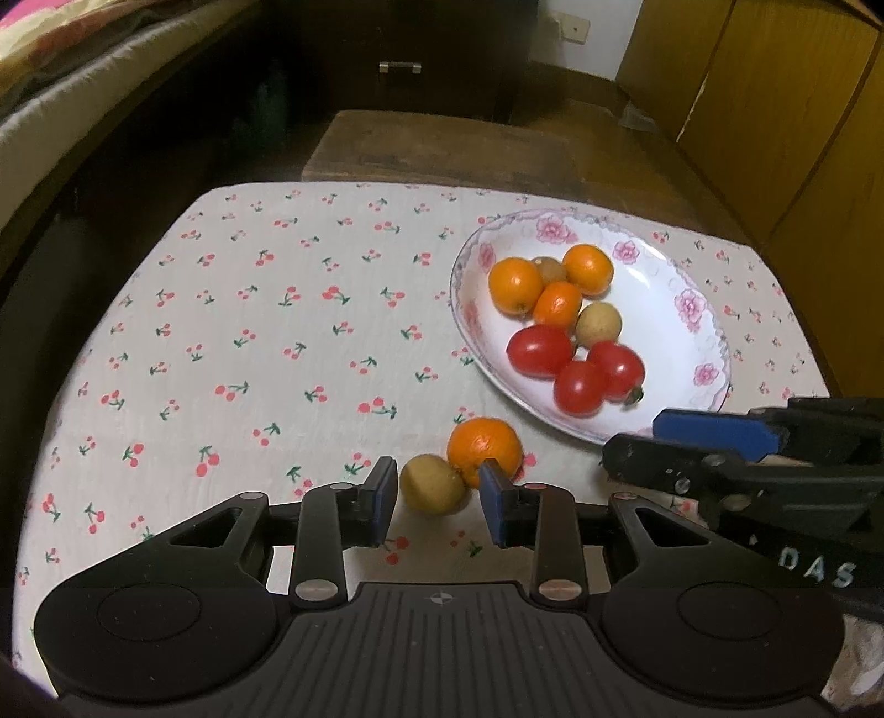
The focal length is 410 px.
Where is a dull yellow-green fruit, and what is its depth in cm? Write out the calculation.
Pixel: (431, 484)
Edges: (416, 510), (446, 461)
Span in pixels = sqrt((446 - 416)^2 + (510 - 461)^2) = 57 px
Real span ≈ 2.6 cm
Distance from the camera = focal length * real span / span in pixels = 410 * 2.6 / 57 = 18.7 cm
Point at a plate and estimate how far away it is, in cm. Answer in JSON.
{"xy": [670, 325], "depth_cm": 25.8}
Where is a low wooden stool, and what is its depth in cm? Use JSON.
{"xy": [369, 146], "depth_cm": 36.4}
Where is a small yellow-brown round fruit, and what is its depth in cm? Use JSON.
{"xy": [551, 268], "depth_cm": 24.9}
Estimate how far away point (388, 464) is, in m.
0.14
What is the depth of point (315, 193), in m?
0.31
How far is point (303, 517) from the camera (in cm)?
8.5
